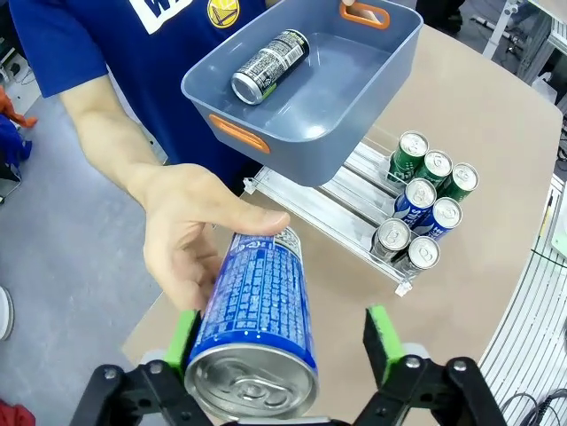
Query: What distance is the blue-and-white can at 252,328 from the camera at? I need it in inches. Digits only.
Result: 4.3
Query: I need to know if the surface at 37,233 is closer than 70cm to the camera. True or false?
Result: false
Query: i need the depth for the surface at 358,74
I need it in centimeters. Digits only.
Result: 40.9
